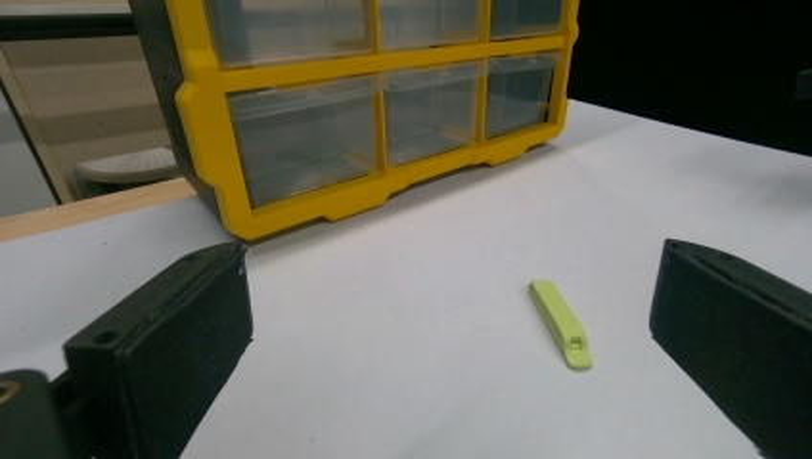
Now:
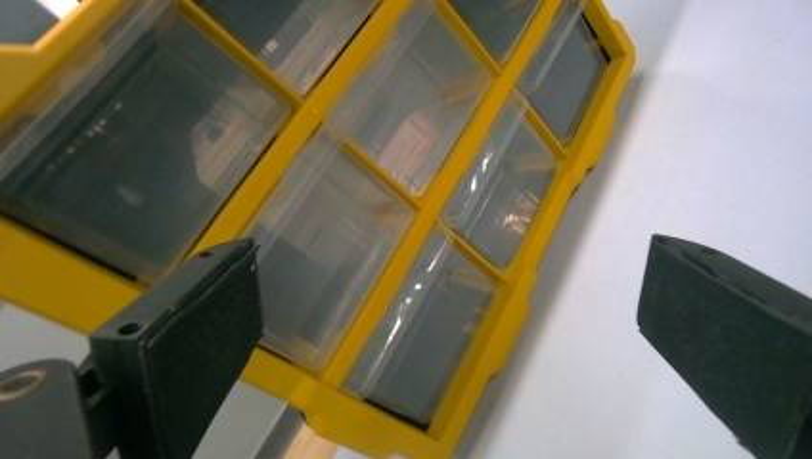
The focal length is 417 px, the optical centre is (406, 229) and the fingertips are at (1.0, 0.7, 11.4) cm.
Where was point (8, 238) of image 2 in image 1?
out of view
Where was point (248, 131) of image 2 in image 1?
out of view
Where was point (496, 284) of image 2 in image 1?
[378, 169]
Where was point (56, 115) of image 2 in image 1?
out of view
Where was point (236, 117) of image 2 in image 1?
out of view
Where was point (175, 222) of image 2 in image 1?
out of view
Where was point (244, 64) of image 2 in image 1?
out of view
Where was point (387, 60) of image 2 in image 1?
out of view
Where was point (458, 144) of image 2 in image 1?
[430, 49]
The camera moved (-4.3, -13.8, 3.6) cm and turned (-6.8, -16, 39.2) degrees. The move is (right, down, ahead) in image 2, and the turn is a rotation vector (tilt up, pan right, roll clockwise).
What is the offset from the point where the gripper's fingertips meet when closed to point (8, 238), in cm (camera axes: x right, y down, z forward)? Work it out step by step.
In image 1: out of view, so can't triangulate
Estimated depth: about 15.5 cm
Right of the camera = (x - centre x) * depth / focal length = (8 - 406) * 15.5 / 417 = -14.8 cm
Down from the camera = (y - centre y) * depth / focal length = (238 - 229) * 15.5 / 417 = 0.3 cm
From the fingertips = (right, down, depth) - fingertips = (-14.8, 0.3, 15.5) - (1.0, 0.7, 11.4) = (-15.8, -0.4, 4.1) cm
Is that point where the fingertips would close? no
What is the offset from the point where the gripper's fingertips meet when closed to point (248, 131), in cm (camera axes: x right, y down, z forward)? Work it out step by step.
In image 1: out of view, so can't triangulate
Estimated depth: about 21.4 cm
Right of the camera = (x - centre x) * depth / focal length = (248 - 406) * 21.4 / 417 = -8.1 cm
Down from the camera = (y - centre y) * depth / focal length = (131 - 229) * 21.4 / 417 = -5.0 cm
From the fingertips = (right, down, depth) - fingertips = (-8.1, -5.0, 21.4) - (1.0, 0.7, 11.4) = (-9.1, -5.7, 10.0) cm
Is that point where the fingertips would close? no
